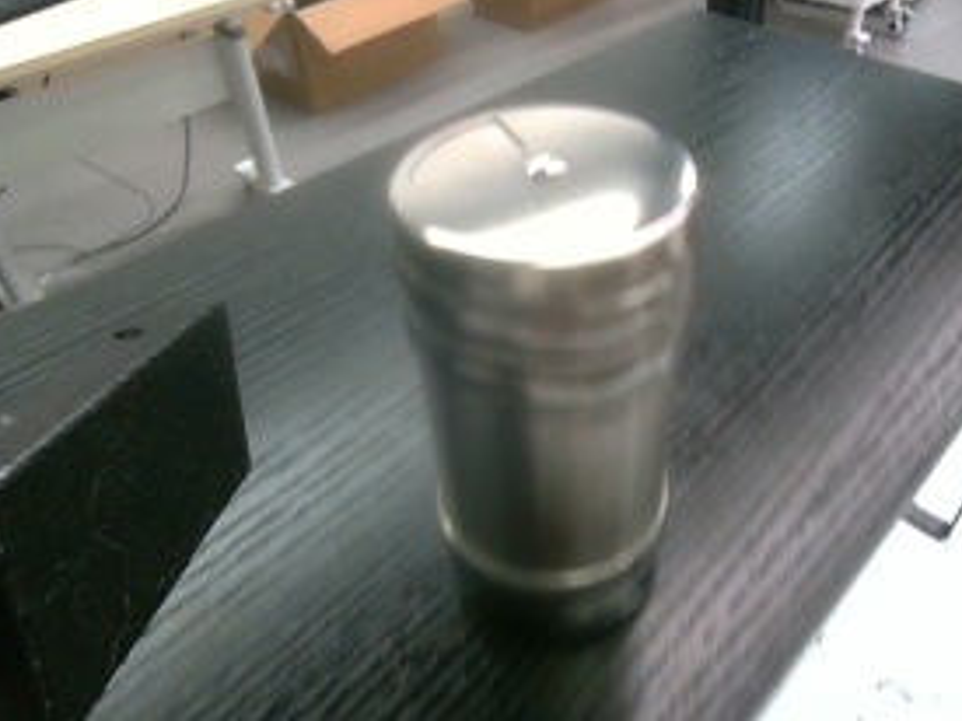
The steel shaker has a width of 3.4 cm.
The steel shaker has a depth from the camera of 9.1 cm.
